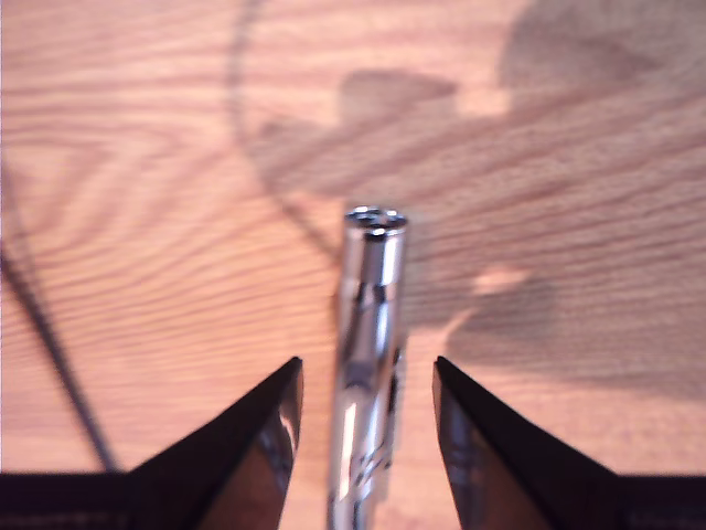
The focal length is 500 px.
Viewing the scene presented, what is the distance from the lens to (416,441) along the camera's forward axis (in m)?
0.16

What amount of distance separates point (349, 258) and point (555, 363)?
0.199ft

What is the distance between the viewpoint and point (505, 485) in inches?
3.31

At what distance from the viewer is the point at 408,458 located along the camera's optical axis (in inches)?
6.29

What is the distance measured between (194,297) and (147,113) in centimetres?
5.7

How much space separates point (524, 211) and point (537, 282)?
1.9 cm

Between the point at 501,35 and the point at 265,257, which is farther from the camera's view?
the point at 265,257

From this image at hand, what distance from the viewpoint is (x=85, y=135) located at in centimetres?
15.1

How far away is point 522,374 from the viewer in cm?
13.6

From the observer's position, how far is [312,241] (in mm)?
140

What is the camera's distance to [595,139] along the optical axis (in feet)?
0.36

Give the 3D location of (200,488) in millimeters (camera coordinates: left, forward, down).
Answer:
(22, 69, 31)

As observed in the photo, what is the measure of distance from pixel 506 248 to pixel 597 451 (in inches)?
2.49

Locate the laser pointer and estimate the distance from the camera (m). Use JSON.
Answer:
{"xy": [370, 320], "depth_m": 0.127}

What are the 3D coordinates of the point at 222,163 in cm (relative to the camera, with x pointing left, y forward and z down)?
(3.8, 14.0, -2.8)

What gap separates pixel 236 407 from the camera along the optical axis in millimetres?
101

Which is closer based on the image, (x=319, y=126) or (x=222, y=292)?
(x=319, y=126)

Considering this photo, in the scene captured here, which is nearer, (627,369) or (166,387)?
(627,369)
